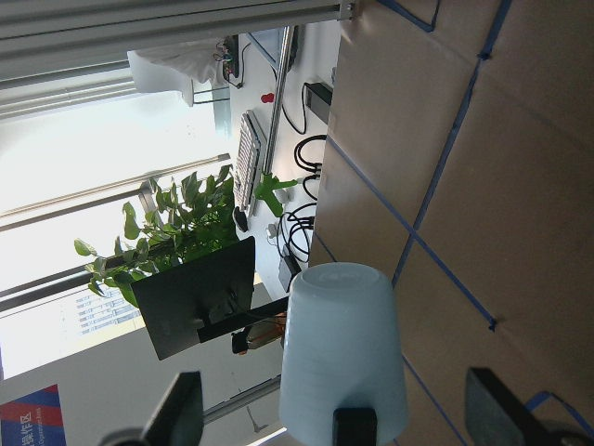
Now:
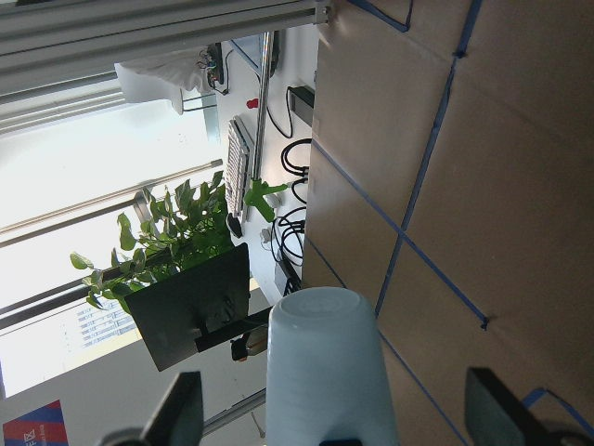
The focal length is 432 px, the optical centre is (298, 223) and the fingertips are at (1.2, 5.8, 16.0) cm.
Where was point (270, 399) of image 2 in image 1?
[287, 367]
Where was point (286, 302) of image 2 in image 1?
[307, 273]
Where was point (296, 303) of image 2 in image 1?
[317, 275]
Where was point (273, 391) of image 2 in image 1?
[291, 359]
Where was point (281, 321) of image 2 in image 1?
[302, 290]
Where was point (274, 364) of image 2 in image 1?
[293, 333]
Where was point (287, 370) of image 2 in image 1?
[306, 338]
